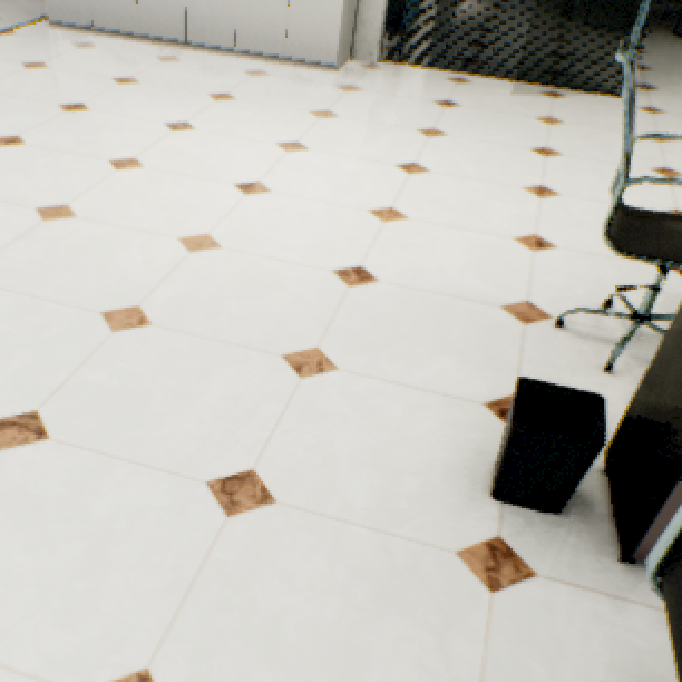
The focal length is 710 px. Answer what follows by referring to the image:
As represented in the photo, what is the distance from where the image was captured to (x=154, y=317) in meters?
2.82

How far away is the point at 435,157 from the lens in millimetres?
4821

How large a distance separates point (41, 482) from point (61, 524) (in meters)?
0.19

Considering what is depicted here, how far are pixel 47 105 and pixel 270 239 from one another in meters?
2.32

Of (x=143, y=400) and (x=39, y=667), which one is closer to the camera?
(x=39, y=667)

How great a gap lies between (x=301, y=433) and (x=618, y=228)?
1428 mm

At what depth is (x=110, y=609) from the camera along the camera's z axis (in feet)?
5.35

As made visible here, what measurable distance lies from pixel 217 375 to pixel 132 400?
0.33m

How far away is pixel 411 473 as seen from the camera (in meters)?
2.23

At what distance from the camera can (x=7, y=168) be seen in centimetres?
393

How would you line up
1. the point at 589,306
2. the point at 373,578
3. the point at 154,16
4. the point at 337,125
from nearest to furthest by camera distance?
the point at 373,578, the point at 589,306, the point at 337,125, the point at 154,16

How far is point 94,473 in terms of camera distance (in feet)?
6.67

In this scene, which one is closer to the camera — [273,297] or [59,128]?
[273,297]

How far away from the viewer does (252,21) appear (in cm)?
629

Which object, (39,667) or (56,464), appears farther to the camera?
(56,464)

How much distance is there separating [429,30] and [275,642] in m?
7.62

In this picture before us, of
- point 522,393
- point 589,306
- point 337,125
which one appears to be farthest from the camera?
point 337,125

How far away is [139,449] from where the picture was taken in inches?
84.7

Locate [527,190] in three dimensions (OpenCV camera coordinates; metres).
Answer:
(1.04, -0.81, 4.49)

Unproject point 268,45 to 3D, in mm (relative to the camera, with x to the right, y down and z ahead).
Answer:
(-637, -2317, 6349)

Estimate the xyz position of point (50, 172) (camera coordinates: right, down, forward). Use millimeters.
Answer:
(-1582, -874, 3941)

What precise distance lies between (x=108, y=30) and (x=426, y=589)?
6.19 m

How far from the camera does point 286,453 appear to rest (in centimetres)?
223
